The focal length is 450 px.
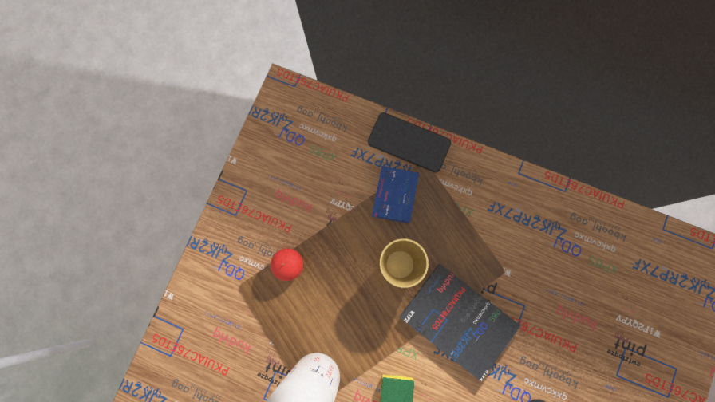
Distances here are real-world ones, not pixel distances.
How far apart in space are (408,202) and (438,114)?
46.0 cm

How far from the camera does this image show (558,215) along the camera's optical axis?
876 mm

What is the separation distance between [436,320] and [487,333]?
0.309 ft

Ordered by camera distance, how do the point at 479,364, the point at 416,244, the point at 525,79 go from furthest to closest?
1. the point at 525,79
2. the point at 479,364
3. the point at 416,244

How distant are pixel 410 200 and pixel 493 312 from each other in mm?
254

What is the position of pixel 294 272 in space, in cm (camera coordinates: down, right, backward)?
(13.0, -11.5, -82.3)

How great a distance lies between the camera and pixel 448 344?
0.82m

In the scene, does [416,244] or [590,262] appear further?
[590,262]

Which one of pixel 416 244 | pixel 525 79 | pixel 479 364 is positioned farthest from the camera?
pixel 525 79

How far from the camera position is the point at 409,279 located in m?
0.81

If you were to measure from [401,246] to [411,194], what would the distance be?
0.10m

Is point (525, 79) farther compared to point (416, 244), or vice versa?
point (525, 79)

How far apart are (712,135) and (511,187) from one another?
361 mm

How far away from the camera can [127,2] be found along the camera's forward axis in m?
1.77

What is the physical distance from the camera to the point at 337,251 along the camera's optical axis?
34.40 inches

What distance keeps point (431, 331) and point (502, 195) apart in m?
0.30

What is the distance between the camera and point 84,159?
1675 millimetres

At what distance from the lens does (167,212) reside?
5.361 feet

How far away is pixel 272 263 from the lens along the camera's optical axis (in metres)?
0.83

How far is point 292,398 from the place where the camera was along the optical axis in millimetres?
586

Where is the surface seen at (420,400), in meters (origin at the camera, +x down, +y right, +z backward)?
(0.364, 0.115, -0.829)

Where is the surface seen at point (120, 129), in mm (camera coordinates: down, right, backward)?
(-266, -886, -1690)

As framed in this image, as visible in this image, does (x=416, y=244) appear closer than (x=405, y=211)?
Yes
